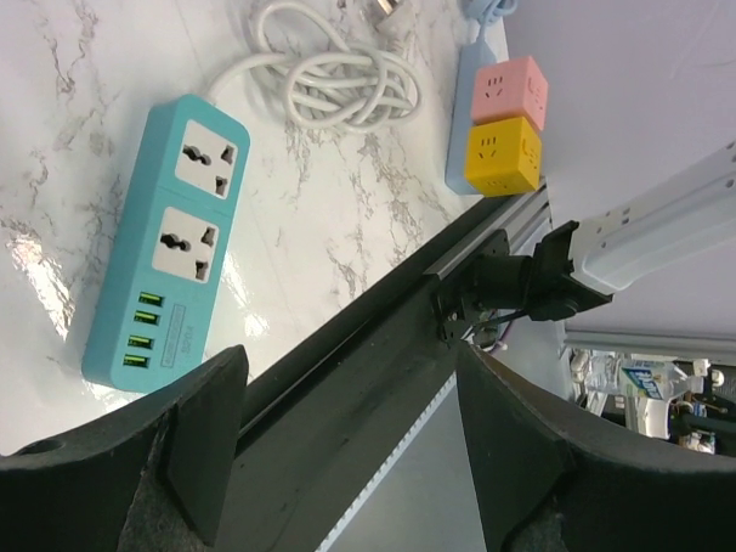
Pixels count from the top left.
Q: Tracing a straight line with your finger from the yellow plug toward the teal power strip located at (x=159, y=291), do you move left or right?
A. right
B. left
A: B
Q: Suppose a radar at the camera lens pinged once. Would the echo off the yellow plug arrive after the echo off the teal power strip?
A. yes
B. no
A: A
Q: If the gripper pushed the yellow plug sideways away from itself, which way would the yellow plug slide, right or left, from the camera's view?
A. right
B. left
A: A
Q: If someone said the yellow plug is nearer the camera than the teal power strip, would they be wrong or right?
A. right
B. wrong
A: B
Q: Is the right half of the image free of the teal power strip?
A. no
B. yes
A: B
